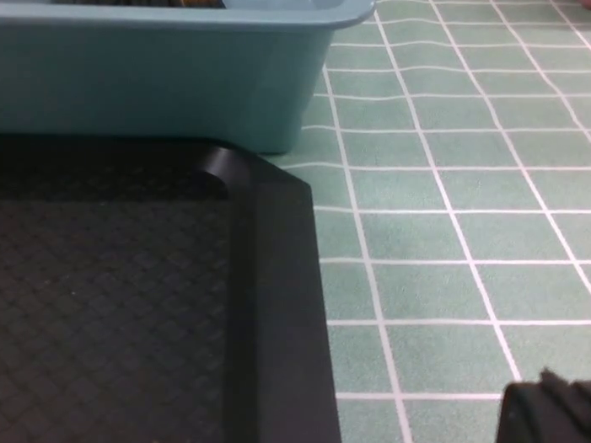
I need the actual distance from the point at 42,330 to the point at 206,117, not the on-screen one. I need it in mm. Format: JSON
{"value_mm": 154}
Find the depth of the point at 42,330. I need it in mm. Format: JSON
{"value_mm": 304}
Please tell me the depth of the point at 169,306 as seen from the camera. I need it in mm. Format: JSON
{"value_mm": 318}
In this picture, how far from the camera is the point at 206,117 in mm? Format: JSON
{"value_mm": 409}
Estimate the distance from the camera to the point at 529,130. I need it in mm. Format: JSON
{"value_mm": 461}
